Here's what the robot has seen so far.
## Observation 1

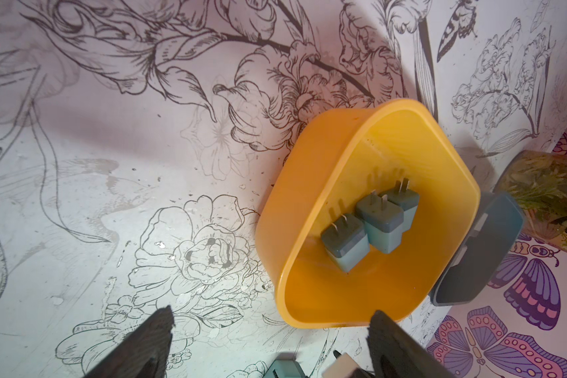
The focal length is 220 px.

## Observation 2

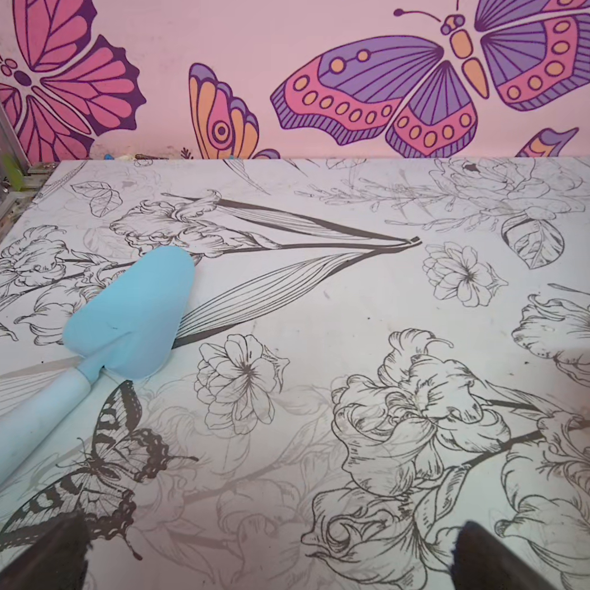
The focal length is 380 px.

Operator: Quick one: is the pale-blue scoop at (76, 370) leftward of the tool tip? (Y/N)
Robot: Y
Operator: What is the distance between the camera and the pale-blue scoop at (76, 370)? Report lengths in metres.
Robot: 0.205
